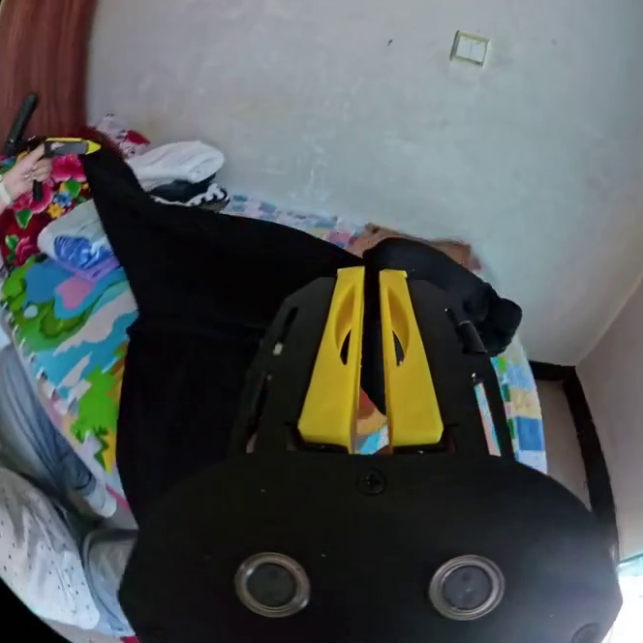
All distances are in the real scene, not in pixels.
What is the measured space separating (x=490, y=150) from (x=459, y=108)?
8.01 inches

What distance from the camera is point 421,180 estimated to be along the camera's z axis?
937mm

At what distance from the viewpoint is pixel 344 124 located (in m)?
0.89

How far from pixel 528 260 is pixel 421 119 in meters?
0.79

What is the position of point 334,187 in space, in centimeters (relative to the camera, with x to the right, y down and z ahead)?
(4.2, -57.2, 108.2)

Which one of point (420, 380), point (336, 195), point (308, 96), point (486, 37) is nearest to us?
point (420, 380)

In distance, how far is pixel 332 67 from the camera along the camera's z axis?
0.75 metres

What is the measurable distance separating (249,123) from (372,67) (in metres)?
0.60

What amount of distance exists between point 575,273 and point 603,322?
459 millimetres

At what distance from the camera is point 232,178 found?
1.22 meters

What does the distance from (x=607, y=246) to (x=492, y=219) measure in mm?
638

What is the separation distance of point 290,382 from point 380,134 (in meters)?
1.10

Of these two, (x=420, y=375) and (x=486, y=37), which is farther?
(x=486, y=37)

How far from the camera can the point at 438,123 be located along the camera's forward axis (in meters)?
0.77

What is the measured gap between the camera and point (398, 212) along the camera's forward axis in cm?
105.8

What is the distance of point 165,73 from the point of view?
0.92 metres

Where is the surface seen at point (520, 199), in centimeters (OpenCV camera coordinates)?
(79.7, -47.4, 82.6)

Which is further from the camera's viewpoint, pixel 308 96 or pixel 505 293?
pixel 505 293

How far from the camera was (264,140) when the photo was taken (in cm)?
103.8

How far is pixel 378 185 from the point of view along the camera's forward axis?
1013mm

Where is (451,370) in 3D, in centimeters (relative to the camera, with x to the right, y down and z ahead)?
(3.6, 1.5, 7.1)

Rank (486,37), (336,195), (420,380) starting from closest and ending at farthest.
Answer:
(420,380), (486,37), (336,195)

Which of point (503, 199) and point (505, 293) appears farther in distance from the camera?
point (505, 293)
